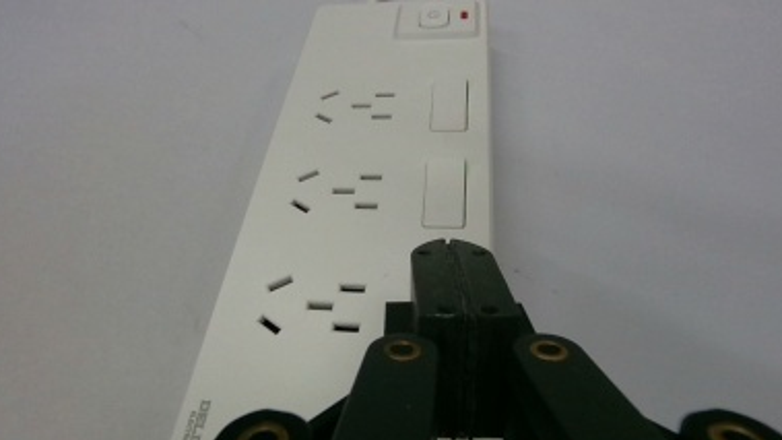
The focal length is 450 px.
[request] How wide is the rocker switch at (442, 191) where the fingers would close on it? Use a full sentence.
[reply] Measured across, the rocker switch at (442, 191) comes to 1.4 cm.
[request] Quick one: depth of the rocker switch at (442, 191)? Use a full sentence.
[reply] Along the camera's viewing axis, the rocker switch at (442, 191) is 15.3 cm out.
